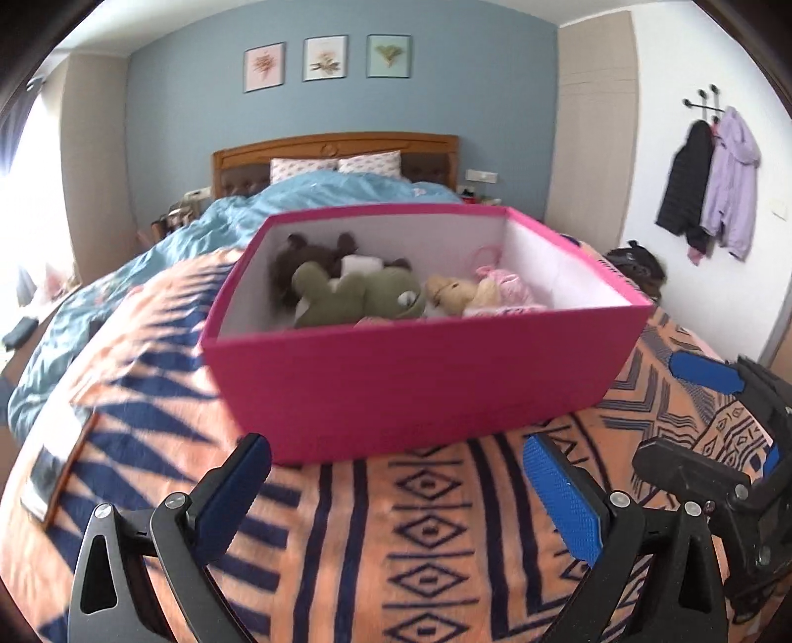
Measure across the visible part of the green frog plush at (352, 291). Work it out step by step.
Real size: about 10.8 cm
Endpoints: (300, 295), (420, 286)
Apparent size = sqrt((420 - 300)^2 + (295 - 286)^2) = 120 px
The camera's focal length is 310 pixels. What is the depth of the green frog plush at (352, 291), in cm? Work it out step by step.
Depth = focal length * real size / apparent size = 310 * 10.8 / 120 = 27.9 cm
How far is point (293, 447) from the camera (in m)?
0.17
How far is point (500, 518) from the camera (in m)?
0.16
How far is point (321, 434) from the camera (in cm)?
17.0
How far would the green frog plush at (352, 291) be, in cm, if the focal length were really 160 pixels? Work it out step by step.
Depth = focal length * real size / apparent size = 160 * 10.8 / 120 = 14.4 cm
